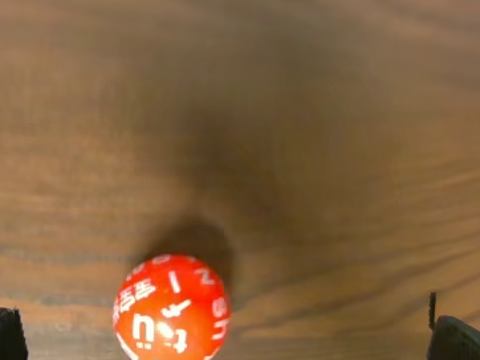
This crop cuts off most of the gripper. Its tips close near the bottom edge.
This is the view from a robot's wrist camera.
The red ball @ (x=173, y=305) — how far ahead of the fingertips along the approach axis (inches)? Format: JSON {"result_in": 3.7}
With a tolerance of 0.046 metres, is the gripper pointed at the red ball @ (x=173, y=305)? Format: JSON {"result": false}
